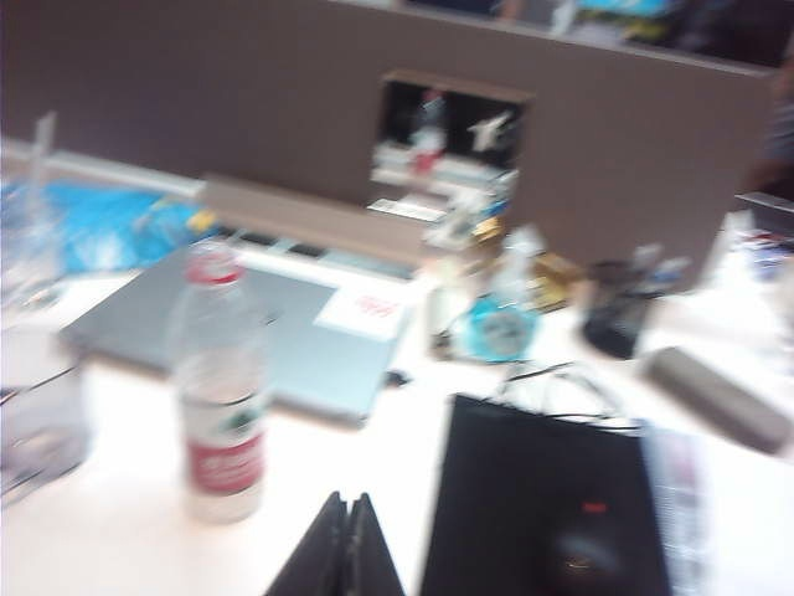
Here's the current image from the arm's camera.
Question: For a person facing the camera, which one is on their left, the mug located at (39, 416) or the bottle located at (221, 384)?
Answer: the bottle

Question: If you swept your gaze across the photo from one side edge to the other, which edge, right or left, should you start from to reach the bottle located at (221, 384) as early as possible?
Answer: left

